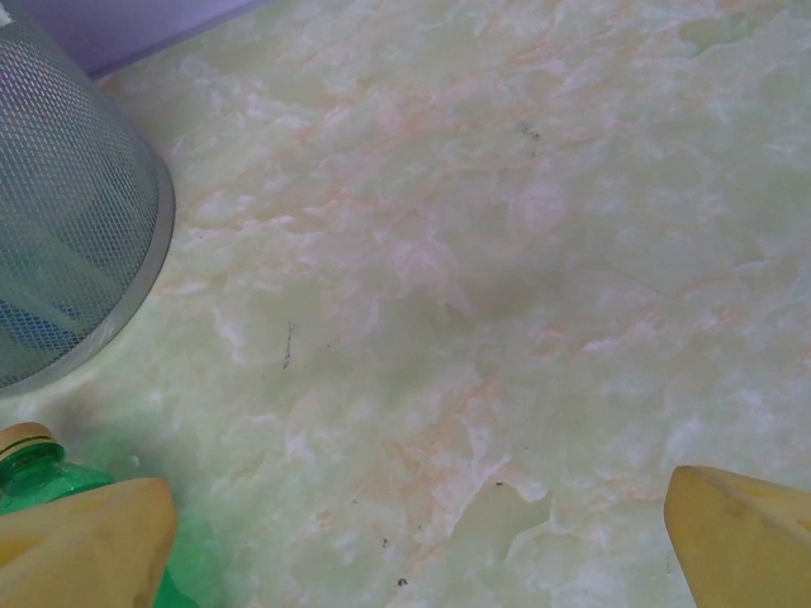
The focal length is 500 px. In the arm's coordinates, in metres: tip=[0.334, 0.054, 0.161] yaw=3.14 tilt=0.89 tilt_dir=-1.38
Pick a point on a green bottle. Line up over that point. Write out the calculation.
Green bottle: at (38, 475)
Where the gripper would land: (492, 515)
Offset right in the picture ≈ -0.209 m
Offset up in the picture ≈ 0.021 m
Picture right, in the arm's axes = (cos(yaw), sin(yaw)) = (cos(3.14), sin(3.14)) = (-1.000, 0.002)
Picture up, in the arm's axes = (-sin(yaw), cos(yaw)) = (-0.002, -1.000)
Move = offset right × picture right + offset up × picture up = -0.209 × (-1.000, 0.002) + 0.021 × (-0.002, -1.000) = (0.209, -0.021) m
Target = tip + move = (0.334, 0.054) + (0.209, -0.021) = (0.543, 0.033) m
Length of the move = √(0.209² + (-0.021)²) = 0.210 m
Lined up to begin with (within 0.02 m)? 0.210 ≥ 0.02, so no
